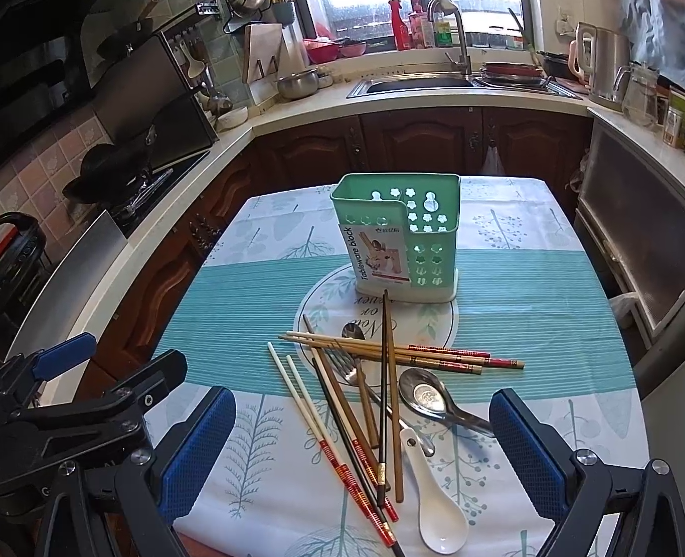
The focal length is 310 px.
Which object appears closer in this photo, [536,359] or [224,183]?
[536,359]

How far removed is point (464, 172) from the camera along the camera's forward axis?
0.823m

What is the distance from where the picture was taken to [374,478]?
0.674ft

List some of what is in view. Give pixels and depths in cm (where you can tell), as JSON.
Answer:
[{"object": "worktop", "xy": [523, 283], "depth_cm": 31.2}, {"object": "white ceramic spoon", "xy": [436, 503], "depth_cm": 17.9}, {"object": "larger metal spoon", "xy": [427, 396], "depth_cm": 24.7}, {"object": "small metal spoon", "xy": [354, 332], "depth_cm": 31.4}, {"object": "green perforated tableware holder", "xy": [400, 235]}, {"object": "fork", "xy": [348, 363], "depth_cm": 29.2}]

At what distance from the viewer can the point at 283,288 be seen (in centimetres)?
39.7

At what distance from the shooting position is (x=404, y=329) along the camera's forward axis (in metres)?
0.306

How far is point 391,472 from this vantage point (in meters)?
0.207

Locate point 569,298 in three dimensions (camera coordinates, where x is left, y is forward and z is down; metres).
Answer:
(-0.259, 0.279, 0.017)

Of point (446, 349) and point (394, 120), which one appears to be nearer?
point (446, 349)

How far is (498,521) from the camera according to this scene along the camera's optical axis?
0.503ft

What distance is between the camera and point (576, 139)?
64.4 cm

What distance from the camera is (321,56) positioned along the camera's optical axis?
1085 mm

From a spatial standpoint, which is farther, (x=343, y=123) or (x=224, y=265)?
(x=343, y=123)

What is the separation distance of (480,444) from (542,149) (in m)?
0.867

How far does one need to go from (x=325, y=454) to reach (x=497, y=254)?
308mm

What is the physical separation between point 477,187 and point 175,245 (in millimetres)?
582

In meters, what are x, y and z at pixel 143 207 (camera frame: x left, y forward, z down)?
(0.442, 0.562, -0.166)

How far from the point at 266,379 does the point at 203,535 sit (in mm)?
181
